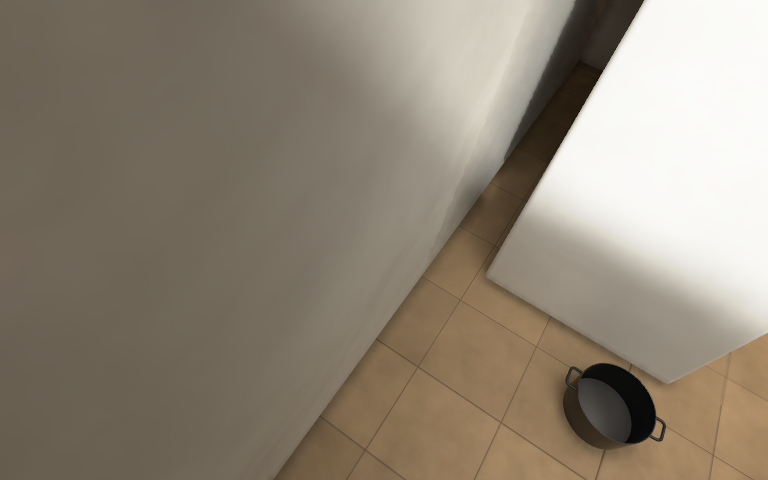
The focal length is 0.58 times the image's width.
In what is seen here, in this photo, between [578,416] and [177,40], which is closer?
[177,40]

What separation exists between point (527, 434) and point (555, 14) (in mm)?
1332

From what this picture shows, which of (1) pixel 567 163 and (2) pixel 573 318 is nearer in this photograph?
(1) pixel 567 163

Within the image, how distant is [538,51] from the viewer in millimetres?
1435

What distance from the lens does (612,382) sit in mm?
1619

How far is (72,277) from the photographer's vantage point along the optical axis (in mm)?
305

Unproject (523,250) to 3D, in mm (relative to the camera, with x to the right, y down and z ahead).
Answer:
(499, 38, 1619)

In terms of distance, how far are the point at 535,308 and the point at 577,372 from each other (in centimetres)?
27.6

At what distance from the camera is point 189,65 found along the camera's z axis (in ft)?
0.974

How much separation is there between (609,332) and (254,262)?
1.521 m

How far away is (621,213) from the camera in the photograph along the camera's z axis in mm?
1301

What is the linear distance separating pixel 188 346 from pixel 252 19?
341 millimetres

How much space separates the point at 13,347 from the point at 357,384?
1.319 m

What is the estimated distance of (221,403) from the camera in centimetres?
66.2

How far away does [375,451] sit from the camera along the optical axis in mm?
1419

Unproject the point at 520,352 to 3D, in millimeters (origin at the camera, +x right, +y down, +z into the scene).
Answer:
(506, 417, 1678)

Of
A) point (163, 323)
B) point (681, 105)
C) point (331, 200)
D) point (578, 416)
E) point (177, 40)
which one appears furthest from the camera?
point (578, 416)

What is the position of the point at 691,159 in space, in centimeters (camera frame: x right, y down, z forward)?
(74.7, -19.5, 109.8)

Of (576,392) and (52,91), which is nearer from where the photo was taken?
(52,91)

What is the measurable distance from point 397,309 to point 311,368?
0.724 m

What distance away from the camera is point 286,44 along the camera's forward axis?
0.369m

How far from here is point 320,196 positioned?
58.2 cm

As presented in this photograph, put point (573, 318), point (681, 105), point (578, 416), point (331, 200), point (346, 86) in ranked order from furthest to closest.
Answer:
point (573, 318) > point (578, 416) > point (681, 105) > point (331, 200) > point (346, 86)
